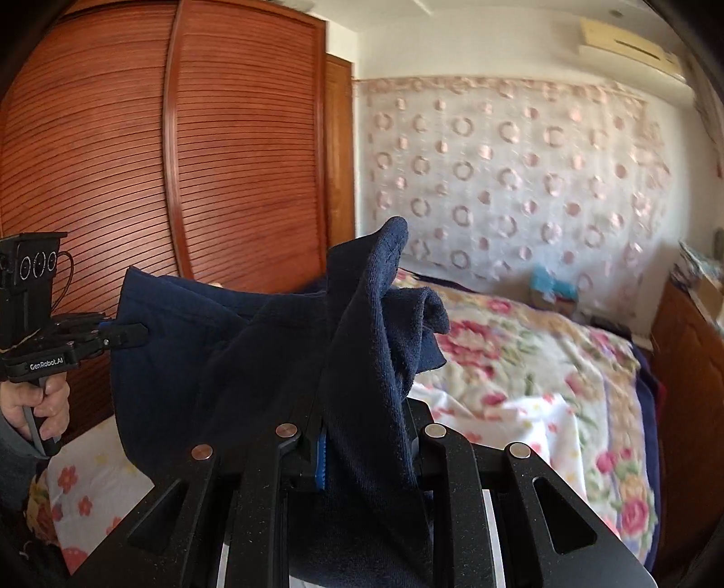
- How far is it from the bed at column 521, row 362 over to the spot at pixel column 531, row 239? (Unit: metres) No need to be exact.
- 1.1 m.
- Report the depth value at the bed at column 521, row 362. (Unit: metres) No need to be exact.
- 0.8 m.
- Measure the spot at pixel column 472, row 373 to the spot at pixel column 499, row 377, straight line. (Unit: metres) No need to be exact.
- 0.1 m.
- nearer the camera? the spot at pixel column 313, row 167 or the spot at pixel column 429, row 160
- The spot at pixel column 313, row 167.
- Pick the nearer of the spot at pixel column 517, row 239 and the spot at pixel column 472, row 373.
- The spot at pixel column 472, row 373.
